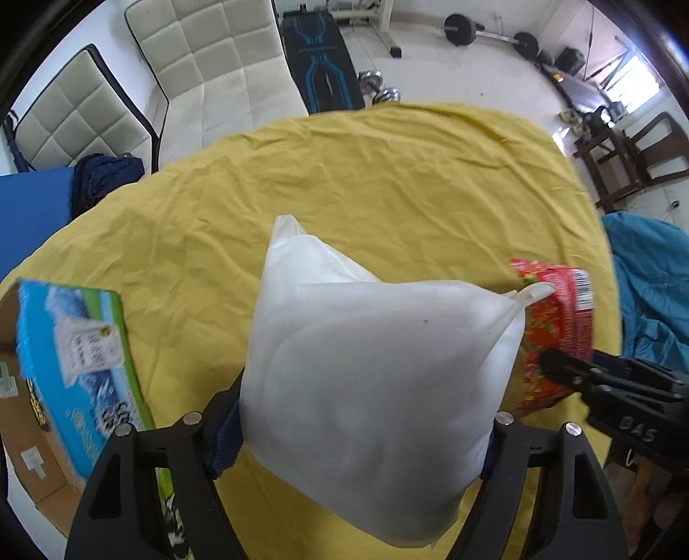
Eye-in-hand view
Depth to the spot at (392,308), please.
(A) 5.0 cm (B) 1.8 cm (C) 8.1 cm (D) 3.0 cm
C
does the spot at (358,195) exceed 9 cm in distance from the camera
(A) Yes (B) No
A
Where along the depth axis is the spot at (249,193), counting from the camera?
(A) 18.5 cm (B) 11.1 cm (C) 30.7 cm
A
Report the depth value at the spot at (488,282).
(A) 18.6 cm (B) 10.5 cm
A
